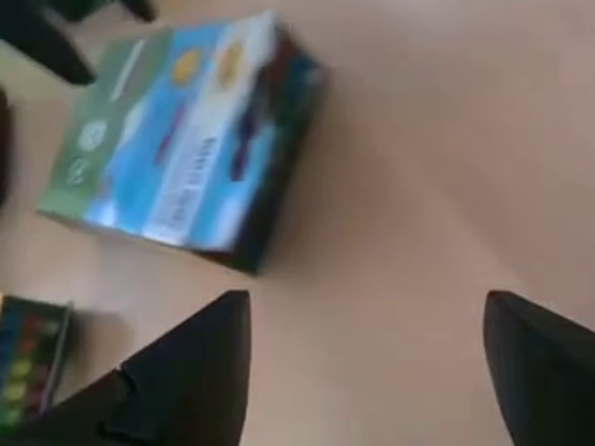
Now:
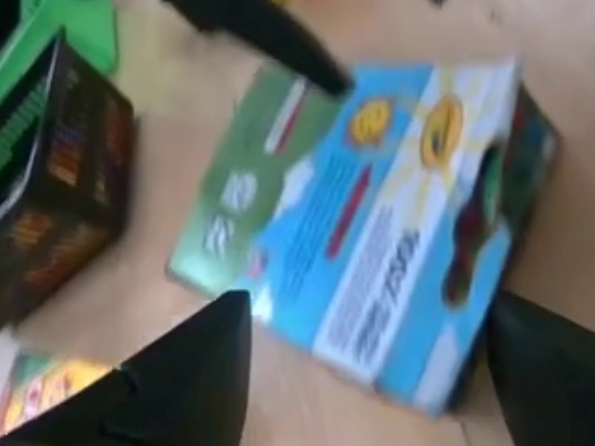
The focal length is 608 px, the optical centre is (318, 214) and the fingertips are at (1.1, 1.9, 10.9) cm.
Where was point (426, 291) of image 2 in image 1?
[218, 174]
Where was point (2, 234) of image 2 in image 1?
out of view
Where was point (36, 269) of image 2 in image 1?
out of view
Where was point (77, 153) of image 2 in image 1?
out of view
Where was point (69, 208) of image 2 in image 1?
out of view
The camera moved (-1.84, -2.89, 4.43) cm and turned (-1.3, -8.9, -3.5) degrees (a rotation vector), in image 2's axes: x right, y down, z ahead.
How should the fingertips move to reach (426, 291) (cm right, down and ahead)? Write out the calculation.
In image 1: (218, 174)
Lens distortion: small
Corrected for the turn = (218, 174) rotated by (1.3, 8.9, 3.5) degrees = (316, 158)
Disparity in y = 158 - 291 = -133 px
Pixels from centre = 158 - 214 = -56 px
Depth = (focal length × move down - pixels from centre × move ahead) / disparity = (608 × (-2.89) - (-56) × 4.43) / (-133) = (-1757.12 - (-248.08)) / (-133) = -1509.04 / (-133) = 11.3 cm
Right of the camera = (x - centre x) × depth / focal length = (426 - 318) × 11.3 / 608 = 2.0 cm
Down from the camera = (y - centre y) × depth / focal length = (291 - 214) × 11.3 / 608 = 1.4 cm
From the fingertips = (right, down, depth) - fingertips = (2.0, 1.4, 11.3) - (1.1, 1.9, 10.9) = (0.9, -0.5, 0.4) cm
Between the fingers? maybe
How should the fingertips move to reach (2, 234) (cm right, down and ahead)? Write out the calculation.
In image 1: out of view, so can't triangulate
Depth by eye ≈ 26.0 cm
Right of the camera = (x - centre x) × depth / focal length = (2 - 318) × 26.0 / 608 = -13.5 cm
Down from the camera = (y - centre y) × depth / focal length = (234 - 214) × 26.0 / 608 = 0.9 cm
From the fingertips = (right, down, depth) - fingertips = (-13.5, 0.9, 26.0) - (1.1, 1.9, 10.9) = (-14.6, -1.0, 15.1) cm
Between the fingers? no
